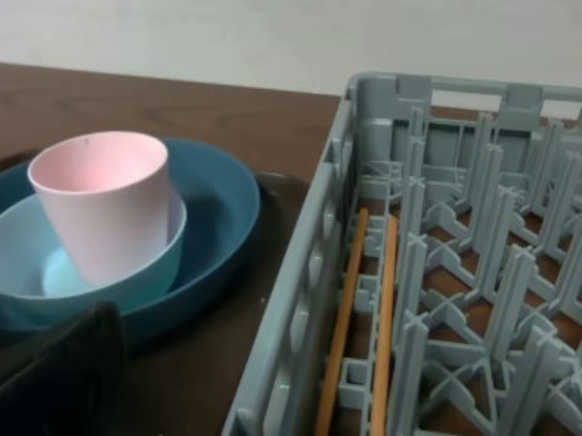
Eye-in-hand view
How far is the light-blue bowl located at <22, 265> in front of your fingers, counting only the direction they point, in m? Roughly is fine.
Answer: 0.18
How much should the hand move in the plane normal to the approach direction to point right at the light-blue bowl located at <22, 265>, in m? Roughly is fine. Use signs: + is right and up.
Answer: -0.21, -0.11
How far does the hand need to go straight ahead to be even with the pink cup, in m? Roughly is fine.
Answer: 0.21
